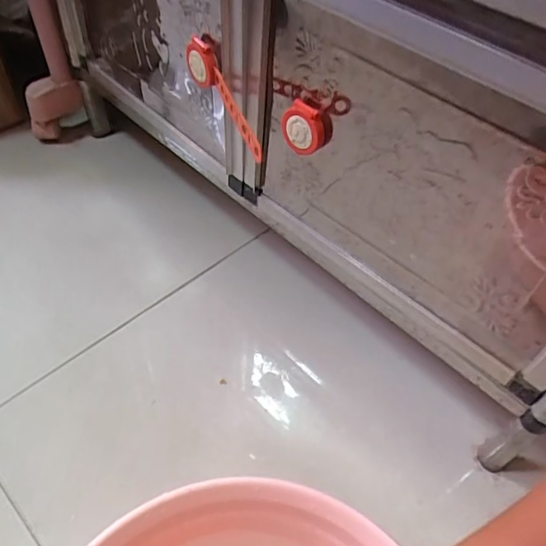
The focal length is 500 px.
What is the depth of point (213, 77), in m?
0.47
